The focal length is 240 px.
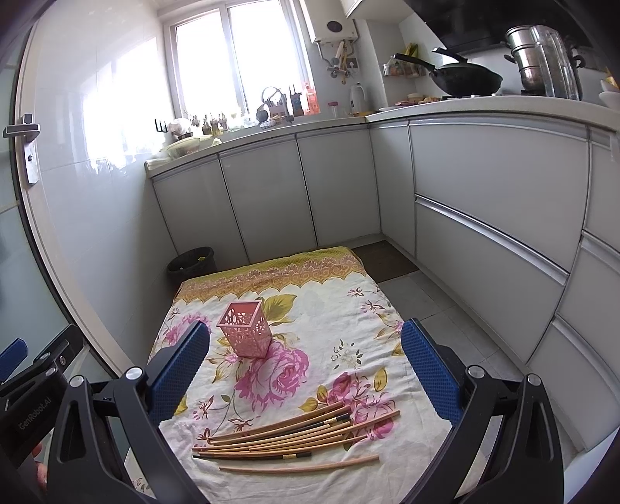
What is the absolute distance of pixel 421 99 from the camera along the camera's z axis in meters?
1.196

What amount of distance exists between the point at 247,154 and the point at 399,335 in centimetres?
105.5

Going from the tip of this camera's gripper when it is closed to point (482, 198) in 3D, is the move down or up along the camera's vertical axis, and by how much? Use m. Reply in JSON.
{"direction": "up", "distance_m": 0.207}

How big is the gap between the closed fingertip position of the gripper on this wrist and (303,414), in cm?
29.2

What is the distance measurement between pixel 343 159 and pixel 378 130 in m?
0.254

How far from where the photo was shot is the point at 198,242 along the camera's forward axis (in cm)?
123.9

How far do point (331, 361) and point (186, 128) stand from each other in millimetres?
1755

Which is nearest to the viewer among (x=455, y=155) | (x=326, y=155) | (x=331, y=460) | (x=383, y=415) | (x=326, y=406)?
(x=331, y=460)

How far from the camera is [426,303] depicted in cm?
91.7

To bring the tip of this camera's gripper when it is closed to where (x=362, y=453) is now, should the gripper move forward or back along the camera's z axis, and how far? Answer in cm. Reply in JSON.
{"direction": "forward", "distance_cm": 11.9}

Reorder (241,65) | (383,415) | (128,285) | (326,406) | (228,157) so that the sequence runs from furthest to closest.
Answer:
(241,65) → (228,157) → (128,285) → (326,406) → (383,415)

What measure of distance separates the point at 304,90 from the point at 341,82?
0.937 feet

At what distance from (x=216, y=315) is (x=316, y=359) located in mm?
319

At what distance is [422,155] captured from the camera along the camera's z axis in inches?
30.80

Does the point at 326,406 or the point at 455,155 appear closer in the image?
the point at 326,406

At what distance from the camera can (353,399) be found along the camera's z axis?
33.8 centimetres

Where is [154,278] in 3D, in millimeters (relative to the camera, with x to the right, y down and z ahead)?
(-692, 98, 938)

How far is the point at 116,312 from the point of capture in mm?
616

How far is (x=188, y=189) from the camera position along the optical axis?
3.637 ft

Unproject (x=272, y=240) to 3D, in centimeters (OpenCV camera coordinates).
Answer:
(-18.0, -8.7, 131.7)

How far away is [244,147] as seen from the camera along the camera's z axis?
42.51 inches

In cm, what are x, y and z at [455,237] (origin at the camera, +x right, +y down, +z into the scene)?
(53.3, -7.0, 73.0)

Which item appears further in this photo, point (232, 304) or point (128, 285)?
point (128, 285)

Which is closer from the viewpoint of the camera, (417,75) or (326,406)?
(326,406)

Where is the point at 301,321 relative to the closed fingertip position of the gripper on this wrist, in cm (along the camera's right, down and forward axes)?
(-1.0, 11.4, 41.7)

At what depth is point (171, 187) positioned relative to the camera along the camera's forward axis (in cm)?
108.4

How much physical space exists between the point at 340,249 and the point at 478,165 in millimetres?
535
